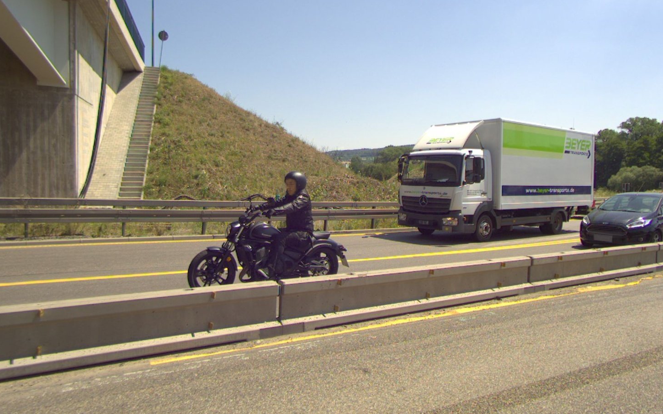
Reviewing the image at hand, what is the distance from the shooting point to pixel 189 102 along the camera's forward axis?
22.8 m

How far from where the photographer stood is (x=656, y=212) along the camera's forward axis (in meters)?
11.9

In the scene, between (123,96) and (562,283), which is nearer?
(562,283)

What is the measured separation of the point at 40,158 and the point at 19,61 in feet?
9.68

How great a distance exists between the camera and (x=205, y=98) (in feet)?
79.2

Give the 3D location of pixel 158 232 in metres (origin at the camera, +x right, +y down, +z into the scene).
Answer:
(-4.36, 0.60, 11.20)

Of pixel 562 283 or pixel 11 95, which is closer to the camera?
pixel 562 283

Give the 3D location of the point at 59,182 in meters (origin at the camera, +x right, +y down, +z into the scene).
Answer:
(-8.99, -0.79, 14.54)

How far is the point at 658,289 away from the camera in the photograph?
6952 millimetres

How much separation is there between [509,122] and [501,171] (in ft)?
4.61

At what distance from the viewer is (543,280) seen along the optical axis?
6834mm

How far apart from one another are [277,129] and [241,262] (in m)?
19.2

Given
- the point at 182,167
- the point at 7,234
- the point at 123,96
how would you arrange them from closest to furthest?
1. the point at 7,234
2. the point at 182,167
3. the point at 123,96

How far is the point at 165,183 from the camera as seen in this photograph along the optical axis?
56.3ft

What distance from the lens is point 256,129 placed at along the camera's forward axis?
920 inches

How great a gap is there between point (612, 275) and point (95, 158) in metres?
17.3

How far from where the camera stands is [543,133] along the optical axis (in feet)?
47.9

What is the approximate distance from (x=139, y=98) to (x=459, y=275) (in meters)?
20.6

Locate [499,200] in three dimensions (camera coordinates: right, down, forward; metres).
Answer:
(4.93, -0.21, 13.41)

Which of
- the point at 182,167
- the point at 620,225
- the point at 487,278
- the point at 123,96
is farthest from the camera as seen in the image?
the point at 123,96

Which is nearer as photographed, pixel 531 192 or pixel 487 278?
pixel 487 278

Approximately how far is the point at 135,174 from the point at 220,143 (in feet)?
15.2

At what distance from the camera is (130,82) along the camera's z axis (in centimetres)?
2312
